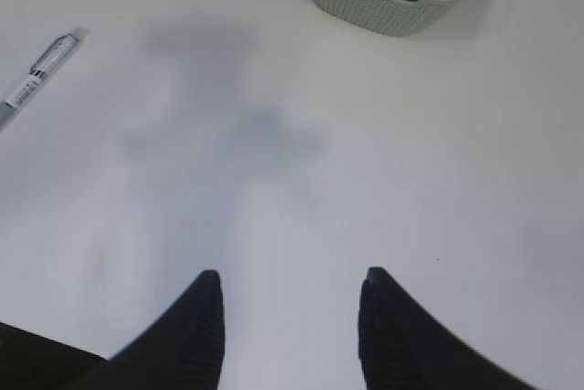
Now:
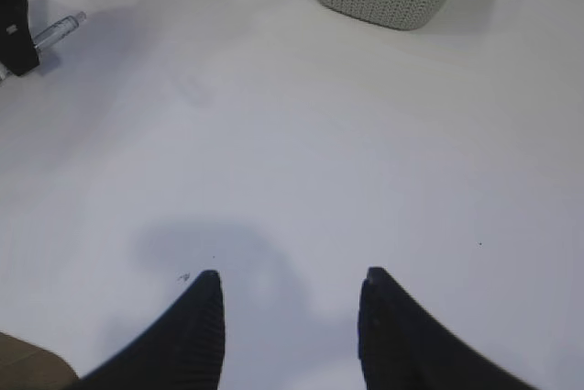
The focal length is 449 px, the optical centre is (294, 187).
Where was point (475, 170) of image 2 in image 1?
[448, 190]
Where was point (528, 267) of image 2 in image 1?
[480, 280]
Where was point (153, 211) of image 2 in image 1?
[170, 240]
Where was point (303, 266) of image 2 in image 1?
[296, 285]
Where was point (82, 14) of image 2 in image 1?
[81, 29]
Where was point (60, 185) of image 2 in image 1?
[89, 219]
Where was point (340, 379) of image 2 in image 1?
[323, 374]
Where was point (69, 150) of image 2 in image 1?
[90, 183]
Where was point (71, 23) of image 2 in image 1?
[70, 41]
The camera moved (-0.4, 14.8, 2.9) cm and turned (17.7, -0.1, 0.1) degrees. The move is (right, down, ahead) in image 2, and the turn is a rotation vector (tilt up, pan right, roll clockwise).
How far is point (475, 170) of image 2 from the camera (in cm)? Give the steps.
Same point in image 1: (448, 190)
Lens distortion: small
With the camera's turn undone = (448, 190) rotated by (-17.7, 0.1, -0.1) degrees = (457, 333)
Shift in y = 333 - 170 = 163 px
Pixels from centre = 333 - 187 = 146 px
Depth = (focal length · move down - pixels from centre · move ahead) / shift = (449 · 14.8 - 146 · 2.9) / 163 = (6645.2 - 423.4) / 163 = 6221.8 / 163 = 38.2 cm
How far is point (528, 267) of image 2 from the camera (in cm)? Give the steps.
Same point in image 1: (480, 280)
Lens distortion: small
With the camera's turn undone = (480, 280) rotated by (-17.7, 0.1, -0.1) degrees = (504, 440)
Shift in y = 440 - 267 = 173 px
Pixels from centre = 440 - 187 = 253 px
Depth = (focal length · move down - pixels from centre · move ahead) / shift = (449 · 14.8 - 253 · 2.9) / 173 = (6645.2 - 733.7) / 173 = 5911.5 / 173 = 34.2 cm
